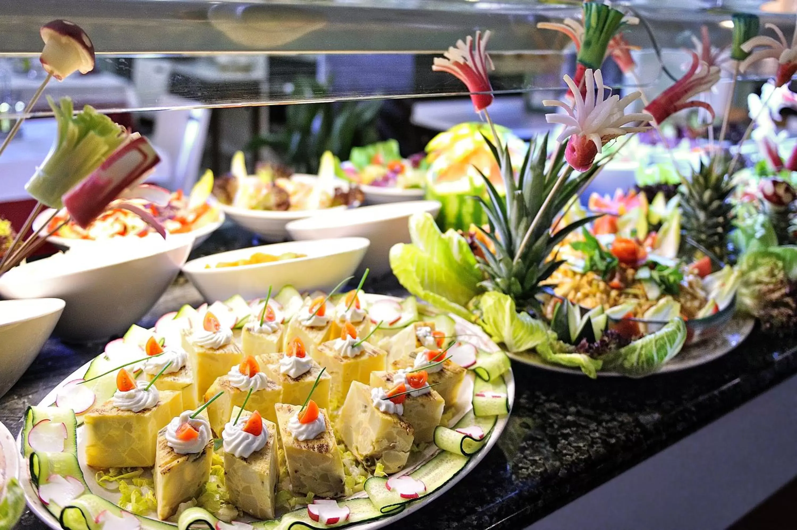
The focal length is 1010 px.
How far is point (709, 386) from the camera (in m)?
1.115
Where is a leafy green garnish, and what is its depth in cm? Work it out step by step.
Position in the image: (595, 255)
Endpoints: (582, 229), (611, 273)
Size in pixels = sqrt((611 - 582)**2 + (273 - 229)**2) = 53 px
Actual size ~ 6.6 cm
Depth = focal length * actual size / size in pixels = 1010 * 6.6 / 53 = 125.8 cm
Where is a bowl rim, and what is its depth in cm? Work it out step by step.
Position in the image: (217, 256)
Endpoints: (182, 268), (369, 240)
Size in pixels = sqrt((369 - 182)**2 + (268 - 240)**2) = 189 px
Actual size ~ 21.3 cm
Depth = focal length * actual size / size in pixels = 1010 * 21.3 / 189 = 113.8 cm
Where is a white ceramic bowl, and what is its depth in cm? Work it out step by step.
Position in the image: (72, 241)
Endpoints: (34, 230), (222, 222)
Size in pixels = sqrt((222 - 34)**2 + (230 - 222)**2) = 188 px
Actual size ~ 22.9 cm
Depth = focal length * actual size / size in pixels = 1010 * 22.9 / 188 = 123.0 cm
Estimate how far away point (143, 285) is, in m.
1.076
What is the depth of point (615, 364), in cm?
108.8
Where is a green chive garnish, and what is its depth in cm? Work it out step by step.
Position in the image: (121, 367)
Endpoints: (77, 383), (164, 351)
Size in pixels = sqrt((164 - 77)**2 + (383 - 351)**2) = 93 px
Actual size ~ 8.4 cm
Depth = focal length * actual size / size in pixels = 1010 * 8.4 / 93 = 91.2 cm
